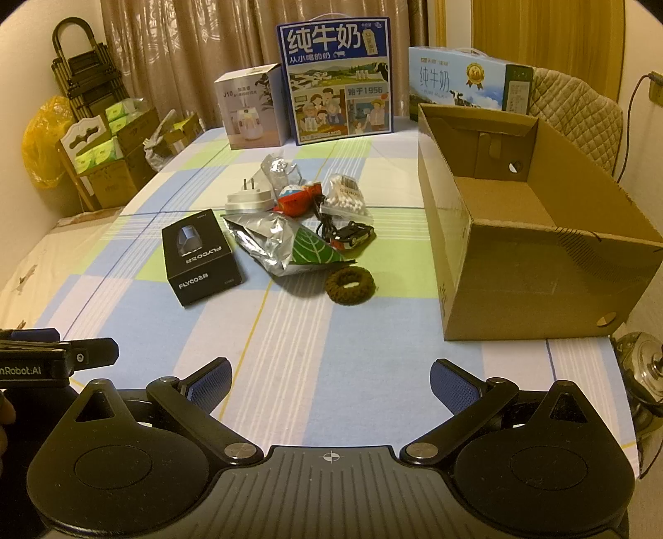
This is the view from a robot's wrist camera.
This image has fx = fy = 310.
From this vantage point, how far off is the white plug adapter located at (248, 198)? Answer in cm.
42.5

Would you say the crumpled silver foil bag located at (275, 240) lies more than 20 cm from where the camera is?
Yes

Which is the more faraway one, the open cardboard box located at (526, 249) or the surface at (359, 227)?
surface at (359, 227)

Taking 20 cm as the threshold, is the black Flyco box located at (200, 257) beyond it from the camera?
Yes

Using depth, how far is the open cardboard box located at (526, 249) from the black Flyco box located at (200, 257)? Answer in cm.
31.9

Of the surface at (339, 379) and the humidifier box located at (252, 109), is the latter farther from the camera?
Yes

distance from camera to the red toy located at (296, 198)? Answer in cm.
41.8

